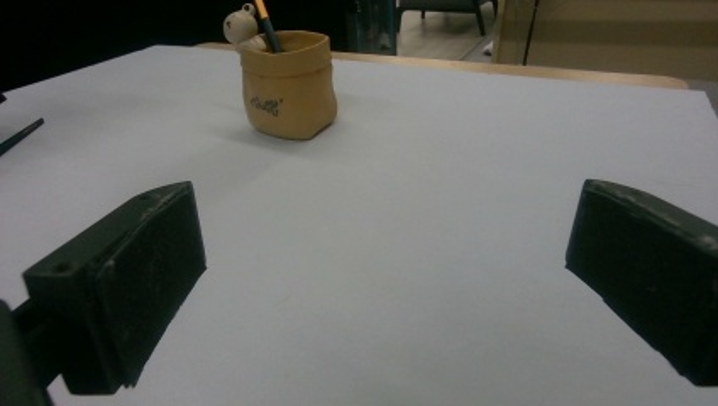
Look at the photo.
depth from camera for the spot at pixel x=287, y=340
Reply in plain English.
The spot at pixel x=287, y=340 appears at a camera distance of 6.7 inches.
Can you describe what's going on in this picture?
Two dark gripper fingers reach in from the left and right over a mostly empty white surface. A tan container holding a pencil-like stick and a pale figure with a round head stands towards the back, and a thin dark object pokes in at the left edge. Beyond the table there is a dark area and part of a chair on a light floor.
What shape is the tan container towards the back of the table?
Roughly cylindrical, open at the top
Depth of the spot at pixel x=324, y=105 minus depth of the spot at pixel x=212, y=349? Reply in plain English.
The spot at pixel x=324, y=105 is more remote from the camera than the spot at pixel x=212, y=349 by 6.1 inches.
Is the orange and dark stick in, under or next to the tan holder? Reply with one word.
In
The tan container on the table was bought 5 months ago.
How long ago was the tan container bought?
5 months ago
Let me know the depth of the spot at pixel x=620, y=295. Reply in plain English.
In this image, the depth of the spot at pixel x=620, y=295 is roughly 3.0 inches.
